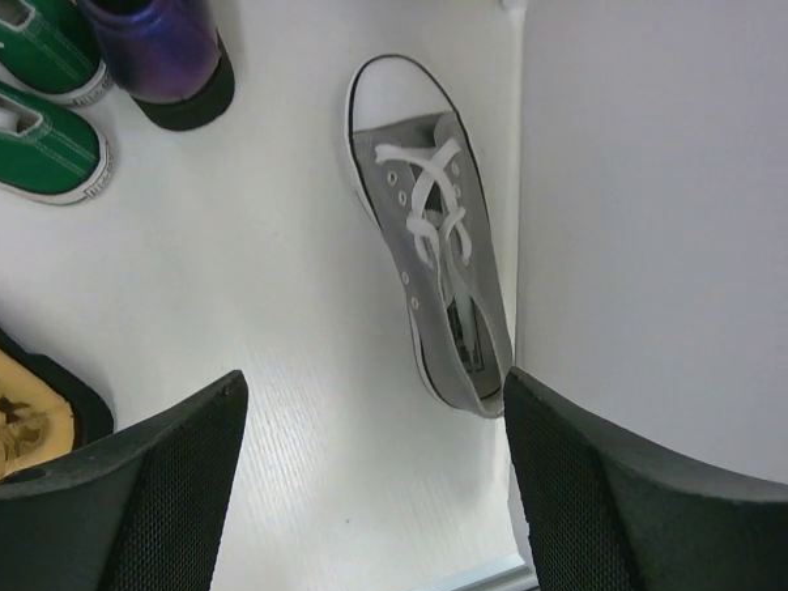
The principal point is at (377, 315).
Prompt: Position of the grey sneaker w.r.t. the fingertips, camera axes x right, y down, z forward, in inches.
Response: (1.0, -4.2, 6.4)

